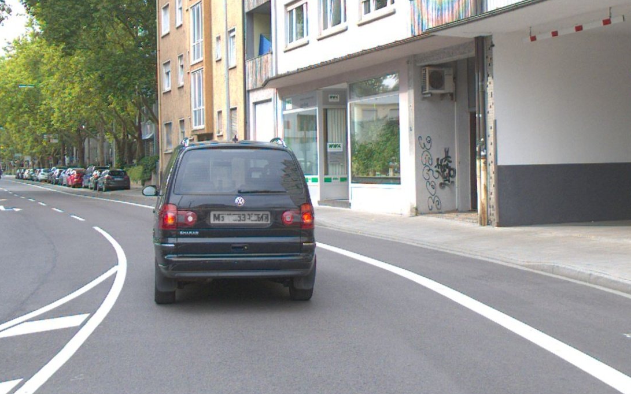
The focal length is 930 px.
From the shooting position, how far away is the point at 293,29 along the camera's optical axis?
3106 cm

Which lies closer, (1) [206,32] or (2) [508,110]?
(2) [508,110]

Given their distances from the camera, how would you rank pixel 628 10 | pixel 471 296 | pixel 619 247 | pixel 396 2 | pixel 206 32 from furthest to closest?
pixel 206 32
pixel 396 2
pixel 628 10
pixel 619 247
pixel 471 296

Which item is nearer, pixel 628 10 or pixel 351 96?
pixel 628 10

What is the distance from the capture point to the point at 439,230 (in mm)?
19505

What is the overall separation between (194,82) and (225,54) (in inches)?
173

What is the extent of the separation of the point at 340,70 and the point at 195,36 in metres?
17.0

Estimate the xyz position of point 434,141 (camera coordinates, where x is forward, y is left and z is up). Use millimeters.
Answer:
(22566, -2880, 1274)

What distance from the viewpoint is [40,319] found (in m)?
9.50

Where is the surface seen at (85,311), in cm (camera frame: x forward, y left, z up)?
(984, 241, -113)

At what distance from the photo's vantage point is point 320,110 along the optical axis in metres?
28.2

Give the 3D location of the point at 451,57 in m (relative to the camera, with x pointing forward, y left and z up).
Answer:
(20.81, -3.06, 2.99)

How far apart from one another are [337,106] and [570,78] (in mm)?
9931

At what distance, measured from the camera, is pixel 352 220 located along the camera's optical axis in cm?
2318

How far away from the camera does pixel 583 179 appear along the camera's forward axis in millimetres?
19896

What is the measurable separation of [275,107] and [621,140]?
47.7 ft

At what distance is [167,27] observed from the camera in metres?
47.7

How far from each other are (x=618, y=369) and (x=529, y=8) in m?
9.81

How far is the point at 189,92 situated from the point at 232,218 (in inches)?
1367

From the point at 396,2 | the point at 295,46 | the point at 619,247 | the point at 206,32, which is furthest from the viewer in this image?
the point at 206,32

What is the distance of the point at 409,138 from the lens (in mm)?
22847

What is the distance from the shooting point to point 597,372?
6.94m

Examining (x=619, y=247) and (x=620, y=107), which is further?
(x=620, y=107)
